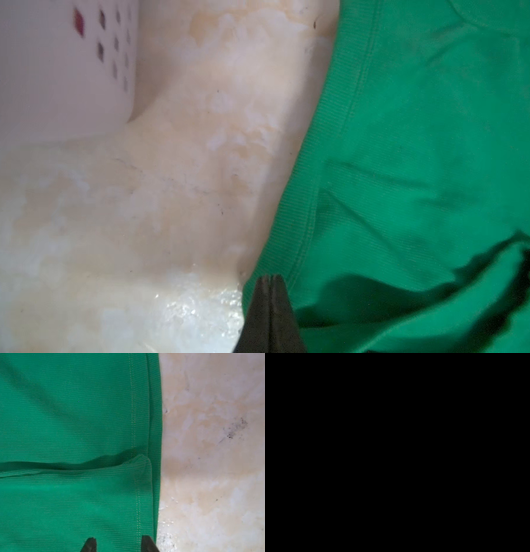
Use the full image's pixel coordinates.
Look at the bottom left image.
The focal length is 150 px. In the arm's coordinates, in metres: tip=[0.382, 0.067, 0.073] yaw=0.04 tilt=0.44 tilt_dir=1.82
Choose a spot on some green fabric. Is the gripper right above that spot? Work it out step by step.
Green fabric: pixel (19, 427)
Spot straight below the gripper: (122, 516)
Offset right in the image ≈ -0.104 m
Offset up in the image ≈ 0.083 m
Image right, in the arm's axes = (cos(yaw), sin(yaw)) = (cos(0.04), sin(0.04)) = (0.999, 0.040)
Image up, in the arm's axes = (-sin(yaw), cos(yaw)) = (-0.040, 0.999)
Move = offset right × image right + offset up × image up = -0.104 × (0.999, 0.040) + 0.083 × (-0.040, 0.999) = (-0.107, 0.079) m
New position = tip + move = (0.382, 0.067) + (-0.107, 0.079) = (0.275, 0.146) m
Length of the move = √((-0.107)² + 0.079²) = 0.133 m
Lined up (within 0.02 m)? 0.133 ≥ 0.02, so no
